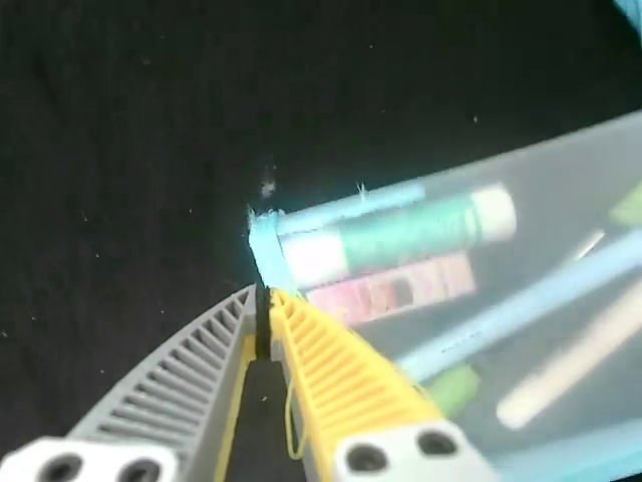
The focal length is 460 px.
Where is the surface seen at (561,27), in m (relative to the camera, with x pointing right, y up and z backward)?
(0.101, 0.083, -0.183)

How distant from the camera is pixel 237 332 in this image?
113mm

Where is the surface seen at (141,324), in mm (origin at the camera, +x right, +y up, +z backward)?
(-69, -37, -188)

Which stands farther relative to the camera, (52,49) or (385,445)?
(52,49)

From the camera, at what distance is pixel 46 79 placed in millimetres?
196

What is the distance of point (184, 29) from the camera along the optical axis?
192 mm

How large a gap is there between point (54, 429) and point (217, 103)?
150 mm

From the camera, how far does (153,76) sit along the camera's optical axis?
0.192m

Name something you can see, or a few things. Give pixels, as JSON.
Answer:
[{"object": "pouch", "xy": [563, 181]}]

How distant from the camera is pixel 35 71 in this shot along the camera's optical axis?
196 millimetres

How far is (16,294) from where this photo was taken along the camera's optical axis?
0.191 metres

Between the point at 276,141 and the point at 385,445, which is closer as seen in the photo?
the point at 385,445

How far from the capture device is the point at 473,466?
2.85 inches

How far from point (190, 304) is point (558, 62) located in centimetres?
17.8

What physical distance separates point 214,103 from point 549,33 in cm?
13.8

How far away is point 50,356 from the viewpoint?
18.9 centimetres

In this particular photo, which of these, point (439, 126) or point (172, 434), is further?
point (439, 126)

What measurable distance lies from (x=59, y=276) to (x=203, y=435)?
0.453ft
